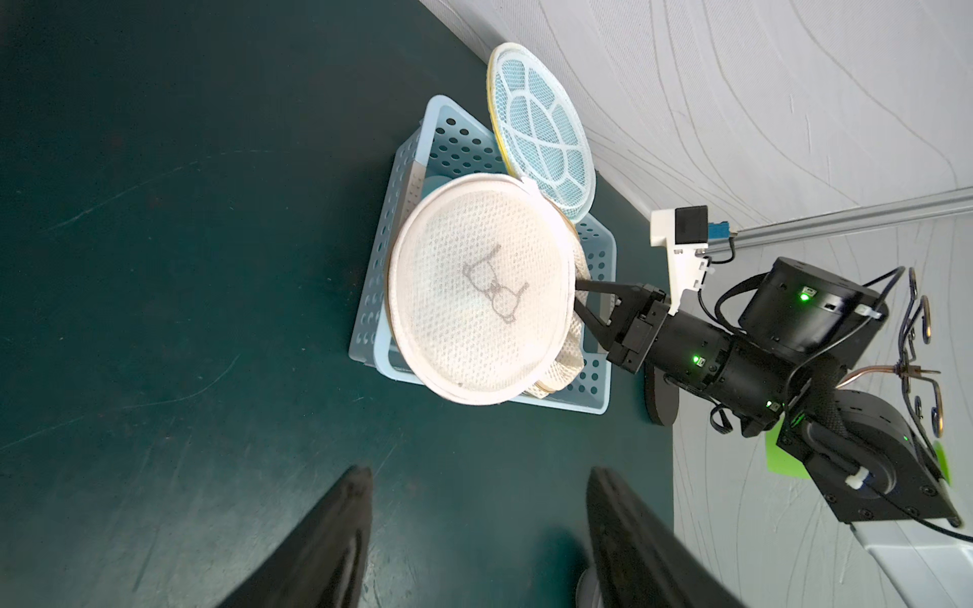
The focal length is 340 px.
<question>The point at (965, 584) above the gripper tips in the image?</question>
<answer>No.</answer>
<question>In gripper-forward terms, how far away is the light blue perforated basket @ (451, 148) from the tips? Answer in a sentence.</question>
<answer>Measured along the approach axis, the fingertips are short of the light blue perforated basket @ (451, 148) by 28.0 cm.</answer>
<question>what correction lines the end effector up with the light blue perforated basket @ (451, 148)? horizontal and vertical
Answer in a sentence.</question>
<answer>Lining the jaws up with the light blue perforated basket @ (451, 148) requires a translation of 2.7 cm to the left and 5.7 cm up.</answer>
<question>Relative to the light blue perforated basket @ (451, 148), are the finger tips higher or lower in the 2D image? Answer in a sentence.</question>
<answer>In the 2D image, the finger tips appear lower than the light blue perforated basket @ (451, 148).</answer>
